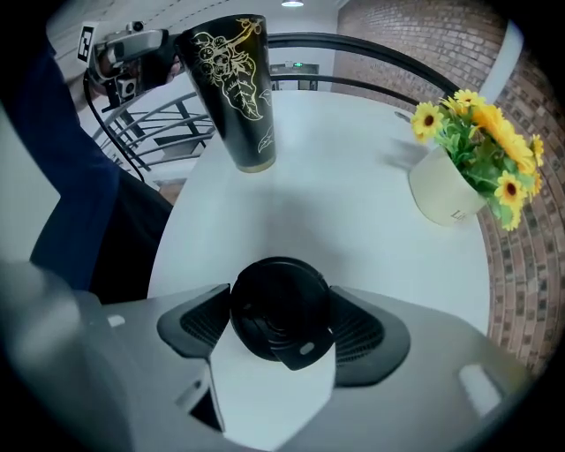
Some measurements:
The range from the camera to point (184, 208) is 180 millimetres.
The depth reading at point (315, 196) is 171 millimetres.
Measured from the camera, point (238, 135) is 142 millimetres away.
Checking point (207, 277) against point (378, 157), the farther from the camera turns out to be point (378, 157).
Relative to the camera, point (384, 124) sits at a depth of 246 millimetres.
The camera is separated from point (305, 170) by 191 millimetres.
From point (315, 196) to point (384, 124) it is 319 millimetres.
